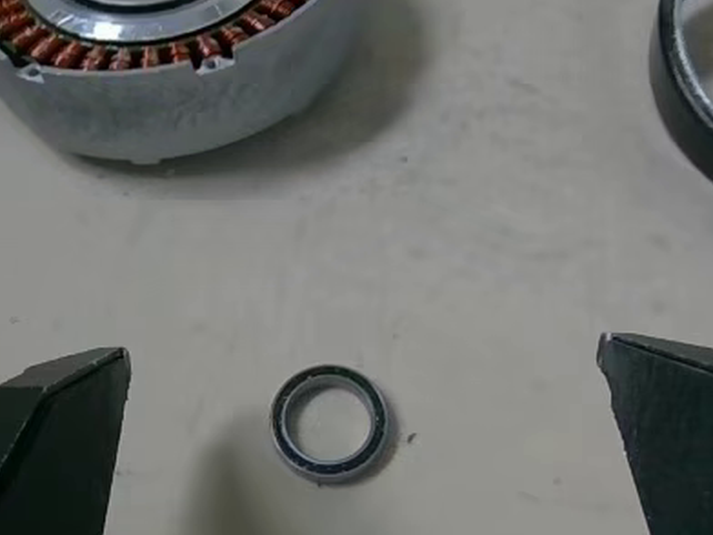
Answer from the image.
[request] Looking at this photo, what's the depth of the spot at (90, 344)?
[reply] Around 13.4 cm.
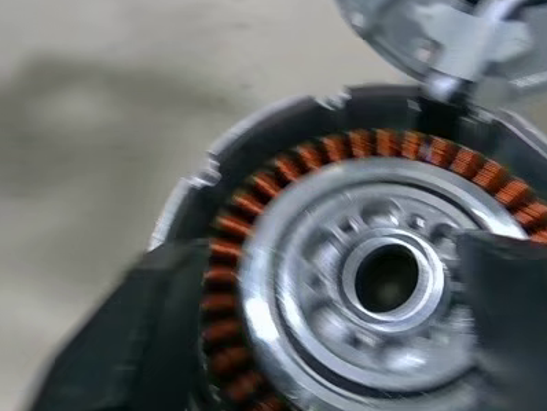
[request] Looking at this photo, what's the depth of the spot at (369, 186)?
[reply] Around 11.6 cm.
